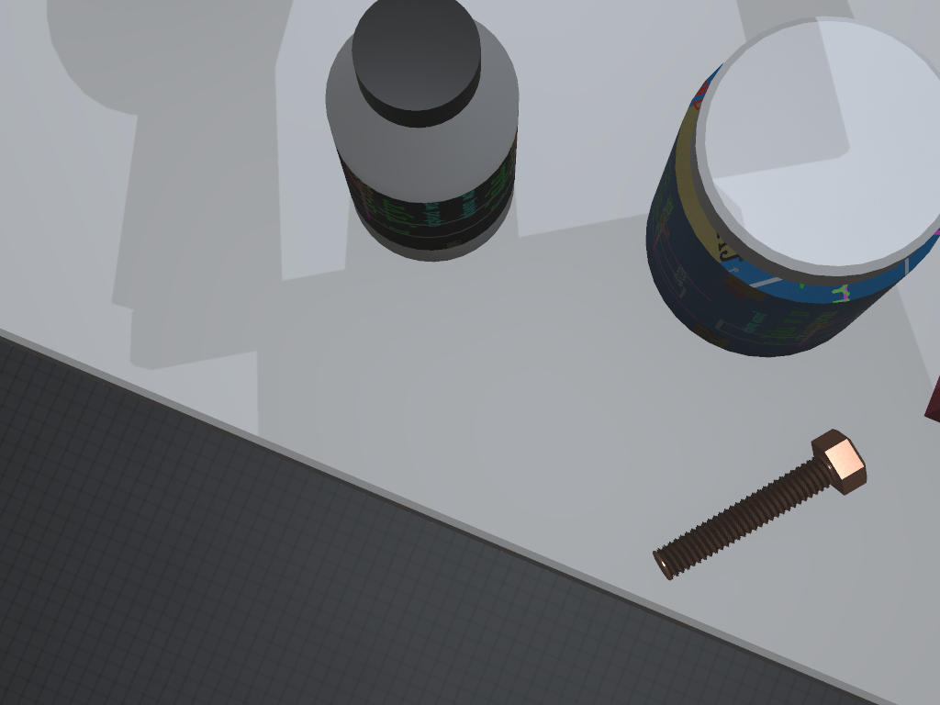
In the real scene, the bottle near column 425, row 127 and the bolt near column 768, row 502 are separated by 15.3 centimetres, point to point.
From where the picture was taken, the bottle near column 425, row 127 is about 39.1 centimetres away.
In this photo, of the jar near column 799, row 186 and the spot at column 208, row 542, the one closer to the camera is the jar near column 799, row 186.
